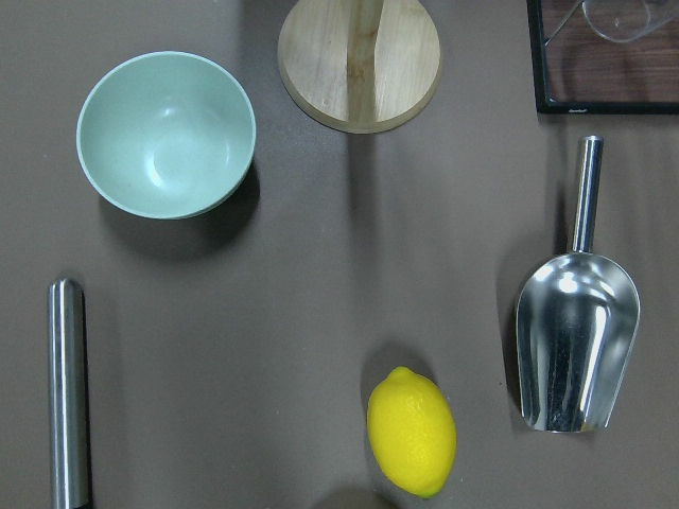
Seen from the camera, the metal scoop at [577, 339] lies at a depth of 0.389m.
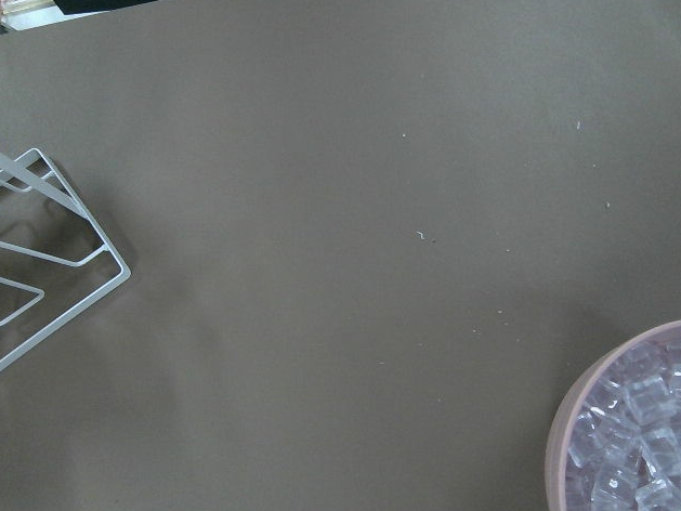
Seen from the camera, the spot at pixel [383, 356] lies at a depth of 0.380m.
